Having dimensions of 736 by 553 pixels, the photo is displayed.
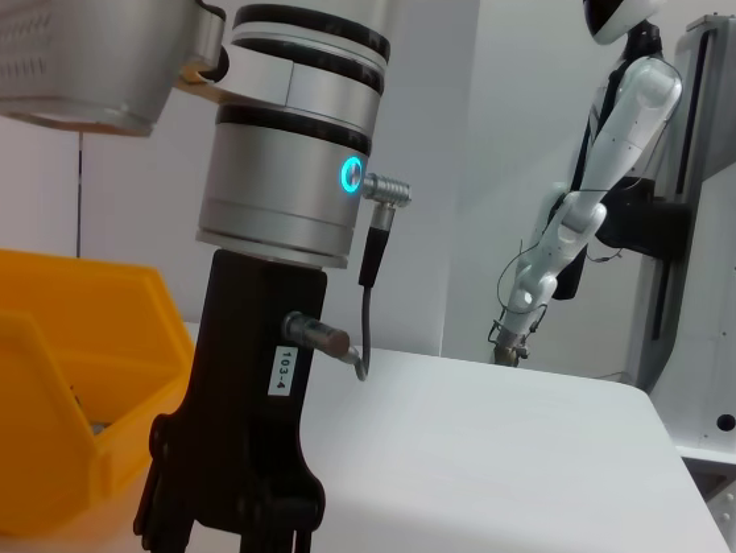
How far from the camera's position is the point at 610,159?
1.83 m

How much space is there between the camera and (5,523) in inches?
15.52

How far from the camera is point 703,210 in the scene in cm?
187.0

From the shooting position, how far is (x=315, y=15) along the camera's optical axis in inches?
9.66

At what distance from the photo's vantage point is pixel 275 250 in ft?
0.83

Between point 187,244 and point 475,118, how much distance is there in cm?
167.4

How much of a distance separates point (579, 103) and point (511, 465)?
1.92 metres

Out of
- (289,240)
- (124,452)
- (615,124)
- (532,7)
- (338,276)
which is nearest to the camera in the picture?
(289,240)

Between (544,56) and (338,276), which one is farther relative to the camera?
(544,56)

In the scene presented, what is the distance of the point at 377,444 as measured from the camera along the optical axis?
0.56 meters

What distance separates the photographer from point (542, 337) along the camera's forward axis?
2504 millimetres

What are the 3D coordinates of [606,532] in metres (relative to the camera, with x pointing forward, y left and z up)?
(0.469, -0.137, -0.148)

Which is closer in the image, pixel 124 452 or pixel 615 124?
pixel 124 452

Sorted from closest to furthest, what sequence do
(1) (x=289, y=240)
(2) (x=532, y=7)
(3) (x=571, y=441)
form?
(1) (x=289, y=240)
(3) (x=571, y=441)
(2) (x=532, y=7)

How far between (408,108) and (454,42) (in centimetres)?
7.5

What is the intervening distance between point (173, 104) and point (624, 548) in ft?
1.98

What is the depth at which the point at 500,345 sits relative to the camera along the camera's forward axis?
2.09m

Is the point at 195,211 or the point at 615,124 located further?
the point at 615,124

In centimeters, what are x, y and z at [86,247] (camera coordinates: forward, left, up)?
(87.0, 30.4, 3.1)

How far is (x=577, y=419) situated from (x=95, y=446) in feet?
1.36

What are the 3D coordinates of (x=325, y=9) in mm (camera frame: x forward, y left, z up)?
(246, 13, 81)

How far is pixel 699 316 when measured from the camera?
1.90m

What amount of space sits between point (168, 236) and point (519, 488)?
1.605 ft
